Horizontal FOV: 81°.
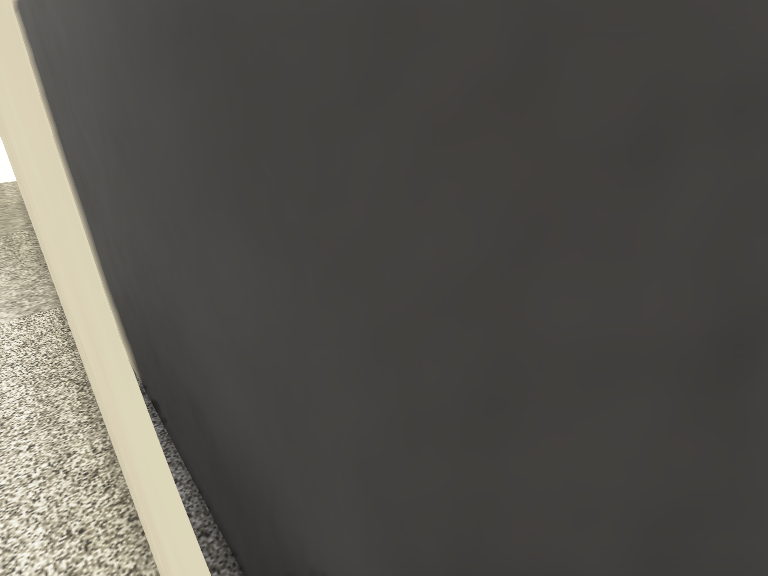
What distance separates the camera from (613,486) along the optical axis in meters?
0.121

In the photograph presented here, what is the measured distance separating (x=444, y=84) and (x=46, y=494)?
1.055 metres

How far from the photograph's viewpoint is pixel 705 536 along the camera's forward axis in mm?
105

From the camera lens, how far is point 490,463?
0.158 metres

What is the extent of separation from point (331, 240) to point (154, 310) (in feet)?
1.773

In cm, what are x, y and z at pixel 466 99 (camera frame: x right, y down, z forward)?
(2.3, -5.2, 12.2)

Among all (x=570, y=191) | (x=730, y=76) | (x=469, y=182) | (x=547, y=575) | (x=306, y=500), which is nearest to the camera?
(x=730, y=76)

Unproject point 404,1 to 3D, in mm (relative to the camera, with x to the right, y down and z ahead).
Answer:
(6, -83, 130)

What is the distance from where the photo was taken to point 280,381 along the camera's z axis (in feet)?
1.005

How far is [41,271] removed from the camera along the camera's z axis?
5.974 feet

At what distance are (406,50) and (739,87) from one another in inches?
3.42

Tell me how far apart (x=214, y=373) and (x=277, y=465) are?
134 millimetres

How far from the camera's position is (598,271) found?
0.351ft

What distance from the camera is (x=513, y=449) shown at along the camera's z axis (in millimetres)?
147

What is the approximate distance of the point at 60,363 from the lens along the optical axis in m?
1.222

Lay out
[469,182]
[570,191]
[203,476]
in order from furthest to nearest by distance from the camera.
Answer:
[203,476] → [469,182] → [570,191]

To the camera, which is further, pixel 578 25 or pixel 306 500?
pixel 306 500

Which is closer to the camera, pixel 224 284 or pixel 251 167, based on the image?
pixel 251 167

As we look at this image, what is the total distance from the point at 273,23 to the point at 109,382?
18.9 cm

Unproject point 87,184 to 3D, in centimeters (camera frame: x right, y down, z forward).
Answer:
(-55.5, -19.4, 83.9)

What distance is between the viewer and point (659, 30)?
0.276 ft

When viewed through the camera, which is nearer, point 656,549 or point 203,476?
point 656,549

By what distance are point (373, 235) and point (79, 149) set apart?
0.840 meters
